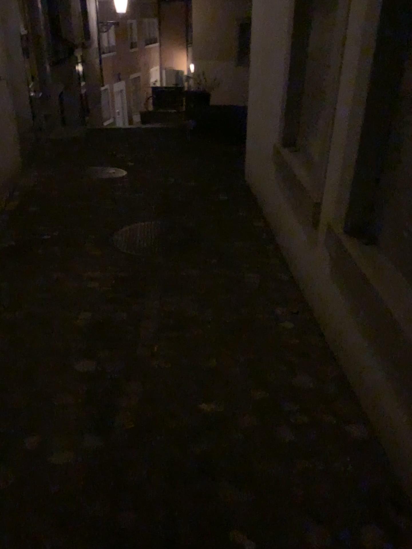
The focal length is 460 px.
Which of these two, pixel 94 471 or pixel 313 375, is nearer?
pixel 94 471

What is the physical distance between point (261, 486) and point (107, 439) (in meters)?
0.60

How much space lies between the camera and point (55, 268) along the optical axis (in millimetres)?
3076

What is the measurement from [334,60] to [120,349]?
173 centimetres

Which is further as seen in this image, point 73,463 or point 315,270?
point 315,270

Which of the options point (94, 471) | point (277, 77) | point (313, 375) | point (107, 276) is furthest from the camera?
point (277, 77)

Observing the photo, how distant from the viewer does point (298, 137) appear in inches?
121

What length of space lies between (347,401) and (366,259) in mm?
594

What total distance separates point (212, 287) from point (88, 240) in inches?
48.1

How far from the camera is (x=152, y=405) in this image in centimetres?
189

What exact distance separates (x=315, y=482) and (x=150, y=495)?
21.7 inches

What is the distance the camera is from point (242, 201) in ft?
14.8

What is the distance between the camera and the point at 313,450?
5.45 feet

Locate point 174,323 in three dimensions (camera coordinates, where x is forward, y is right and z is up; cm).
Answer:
(248, -17, -30)

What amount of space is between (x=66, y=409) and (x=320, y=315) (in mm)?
1332

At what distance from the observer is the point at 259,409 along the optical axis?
1.86 metres

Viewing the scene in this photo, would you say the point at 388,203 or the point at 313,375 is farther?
the point at 313,375

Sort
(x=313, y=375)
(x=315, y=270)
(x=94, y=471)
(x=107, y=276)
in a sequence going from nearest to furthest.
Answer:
(x=94, y=471)
(x=313, y=375)
(x=315, y=270)
(x=107, y=276)

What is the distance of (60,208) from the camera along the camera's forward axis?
4.23m

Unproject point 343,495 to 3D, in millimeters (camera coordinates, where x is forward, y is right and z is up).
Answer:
(1488, 450, -738)

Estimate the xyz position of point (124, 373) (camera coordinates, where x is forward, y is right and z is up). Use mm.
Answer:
(2086, -368, -477)

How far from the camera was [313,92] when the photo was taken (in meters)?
2.76

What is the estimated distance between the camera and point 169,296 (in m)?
2.76
